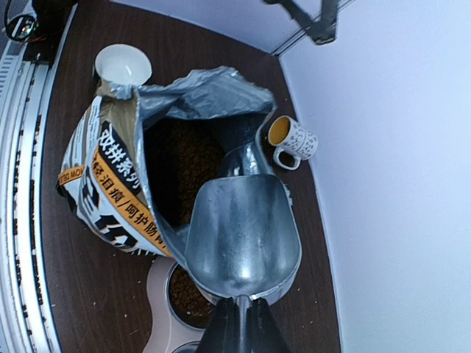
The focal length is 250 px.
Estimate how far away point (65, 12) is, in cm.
38.8
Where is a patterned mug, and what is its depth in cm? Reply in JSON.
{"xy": [294, 140], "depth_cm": 62.6}
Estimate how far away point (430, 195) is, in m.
0.502
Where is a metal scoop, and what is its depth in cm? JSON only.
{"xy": [243, 235], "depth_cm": 13.7}
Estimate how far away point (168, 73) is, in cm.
53.8
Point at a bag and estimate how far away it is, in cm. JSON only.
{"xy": [185, 169], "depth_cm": 31.2}
